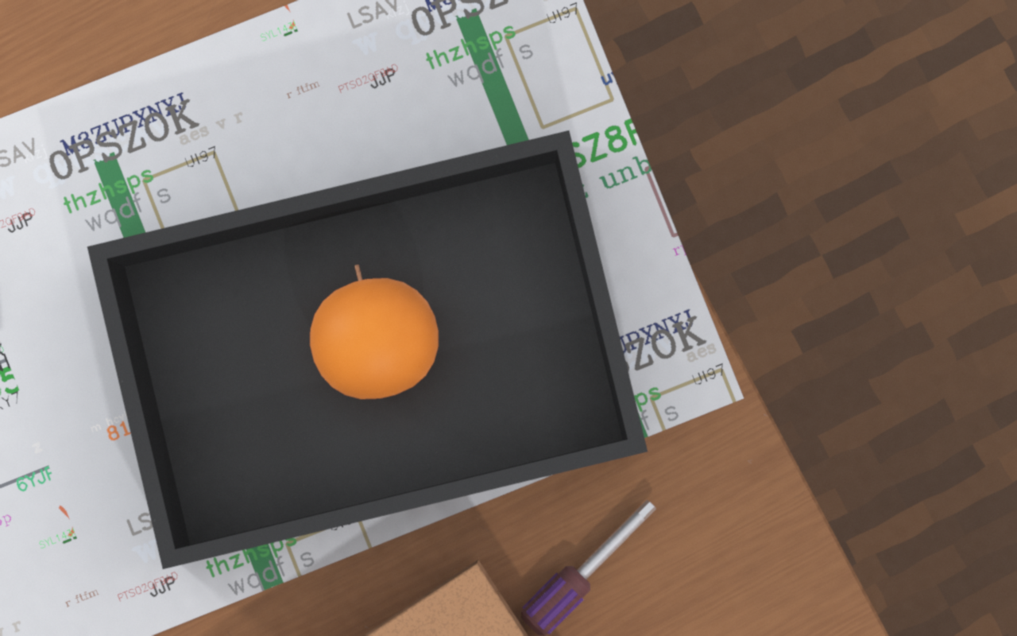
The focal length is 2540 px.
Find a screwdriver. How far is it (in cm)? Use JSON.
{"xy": [574, 580], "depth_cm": 157.7}
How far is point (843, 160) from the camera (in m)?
2.474
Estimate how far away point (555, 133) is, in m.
1.537
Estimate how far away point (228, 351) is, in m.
1.603
